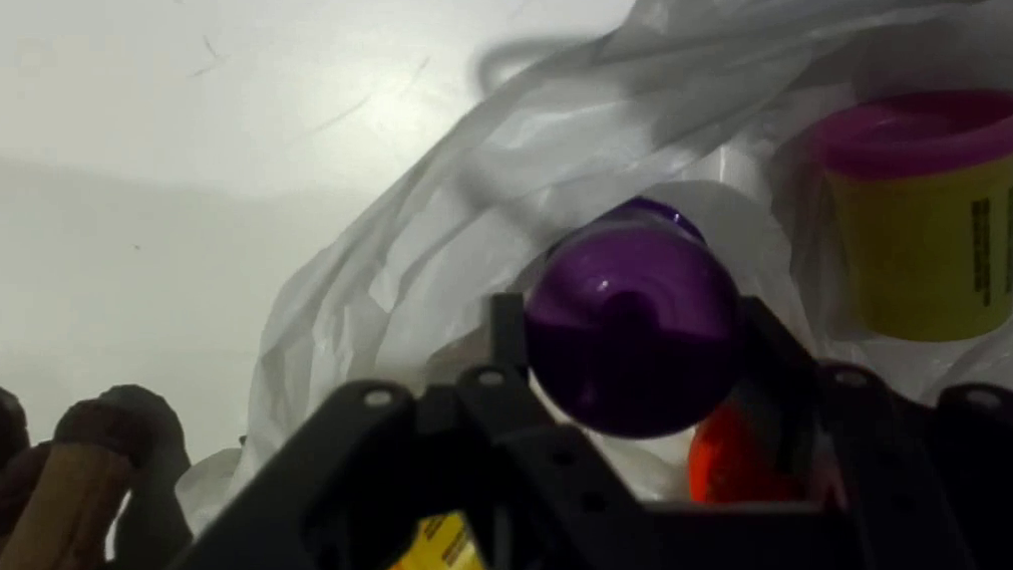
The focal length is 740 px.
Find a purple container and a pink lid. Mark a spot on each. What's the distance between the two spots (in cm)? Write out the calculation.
Purple container: pixel (626, 276), depth: about 15.4 cm
Pink lid: pixel (927, 152), depth: about 17.0 cm
Gap across the image: about 7.8 cm
Depth gap = 17.0 - 15.4 = 1.6 cm
Distance = sqrt(gap across the image^2 + depth gap^2) = sqrt(7.8^2 + 1.6^2) = 8.0 cm
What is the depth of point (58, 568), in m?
0.217
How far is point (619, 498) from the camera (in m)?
0.089
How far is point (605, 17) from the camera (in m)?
0.218
